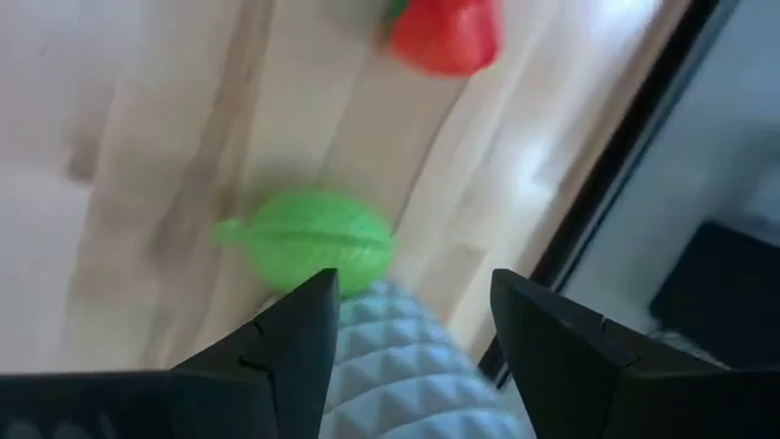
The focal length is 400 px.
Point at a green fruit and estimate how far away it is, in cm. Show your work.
Pixel: (315, 231)
Edges: (218, 238), (394, 245)
Size in pixels = √((394 − 218)² + (245 − 238)²) = 176 px
Actual size ≈ 8.0 cm
Depth = focal length × actual size ÷ size in pixels = 400 × 8.0 ÷ 176 = 18.2 cm
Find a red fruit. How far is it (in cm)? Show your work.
Pixel: (445, 32)
Edges: (390, 37), (500, 37)
Size in pixels = 500 − 390 = 110 px
Actual size ≈ 4.6 cm
Depth = focal length × actual size ÷ size in pixels = 400 × 4.6 ÷ 110 = 16.7 cm
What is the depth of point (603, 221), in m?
0.282
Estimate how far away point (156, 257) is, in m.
0.184
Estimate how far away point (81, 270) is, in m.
0.172
